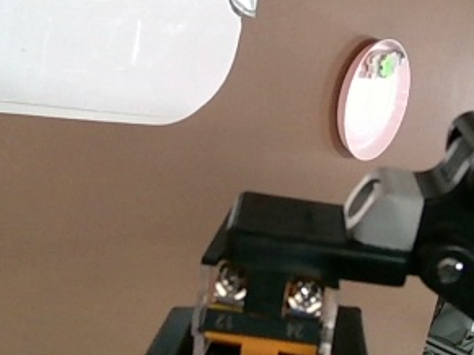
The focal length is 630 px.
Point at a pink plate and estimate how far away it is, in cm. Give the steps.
Pixel: (373, 93)
Opposite edges: (360, 159), (386, 39)
Apparent size = √((386 - 360)² + (159 - 39)²) = 123 px
Real size ≈ 17.7 cm
Depth = focal length × real size / apparent size = 630 × 17.7 / 123 = 90.7 cm
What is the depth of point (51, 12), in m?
0.34
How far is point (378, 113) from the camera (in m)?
0.94
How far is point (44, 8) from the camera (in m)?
0.33
